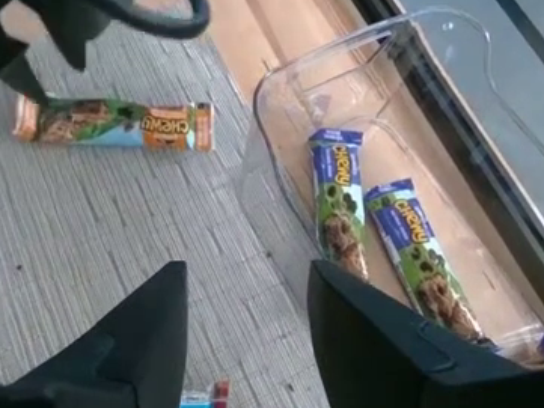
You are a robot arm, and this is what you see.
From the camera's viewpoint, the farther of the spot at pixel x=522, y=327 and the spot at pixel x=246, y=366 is the spot at pixel x=522, y=327.
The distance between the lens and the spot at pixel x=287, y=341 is thirty-three centimetres.
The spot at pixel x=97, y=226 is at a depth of thirty-two centimetres.
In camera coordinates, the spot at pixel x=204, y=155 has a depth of thirty-six centimetres.
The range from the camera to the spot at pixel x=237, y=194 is thirty-five centimetres.
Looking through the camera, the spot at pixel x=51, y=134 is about thirty-two centimetres away.
